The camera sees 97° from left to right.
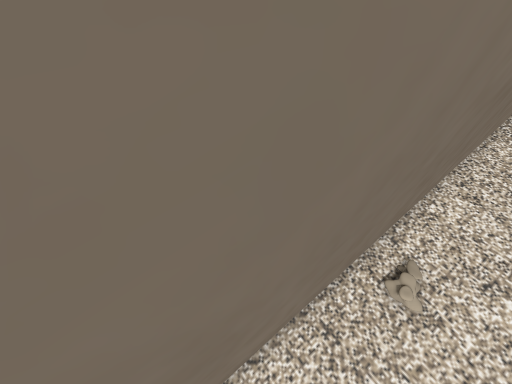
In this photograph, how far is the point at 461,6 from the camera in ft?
0.415

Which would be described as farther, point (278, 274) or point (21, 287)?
point (278, 274)

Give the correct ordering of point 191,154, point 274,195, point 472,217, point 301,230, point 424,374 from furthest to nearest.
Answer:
point 472,217, point 424,374, point 301,230, point 274,195, point 191,154

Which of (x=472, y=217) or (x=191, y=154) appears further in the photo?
(x=472, y=217)

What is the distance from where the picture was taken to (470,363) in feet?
1.519

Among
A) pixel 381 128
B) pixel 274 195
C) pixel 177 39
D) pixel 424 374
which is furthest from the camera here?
pixel 424 374

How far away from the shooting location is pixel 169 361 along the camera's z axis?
19.3cm

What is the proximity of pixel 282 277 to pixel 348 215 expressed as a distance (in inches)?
4.07

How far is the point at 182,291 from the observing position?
131 millimetres

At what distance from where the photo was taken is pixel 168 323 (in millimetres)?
146

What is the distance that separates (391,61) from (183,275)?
0.156 metres

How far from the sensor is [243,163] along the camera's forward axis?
0.096 m

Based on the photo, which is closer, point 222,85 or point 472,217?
point 222,85

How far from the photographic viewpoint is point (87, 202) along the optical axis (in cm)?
6.5

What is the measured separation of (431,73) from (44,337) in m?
0.256

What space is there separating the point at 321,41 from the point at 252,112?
35 millimetres

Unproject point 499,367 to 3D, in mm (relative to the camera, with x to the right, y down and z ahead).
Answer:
(488, 351, 454)

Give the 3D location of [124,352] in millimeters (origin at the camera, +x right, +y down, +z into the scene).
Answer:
(-78, 95, 134)

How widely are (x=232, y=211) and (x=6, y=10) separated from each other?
9.0 centimetres

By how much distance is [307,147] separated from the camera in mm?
119

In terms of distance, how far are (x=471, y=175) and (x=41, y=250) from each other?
3.264 ft

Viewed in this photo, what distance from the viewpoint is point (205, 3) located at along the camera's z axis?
0.053 meters

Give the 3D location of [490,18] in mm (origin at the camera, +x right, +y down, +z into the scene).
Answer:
(168, -124, 162)
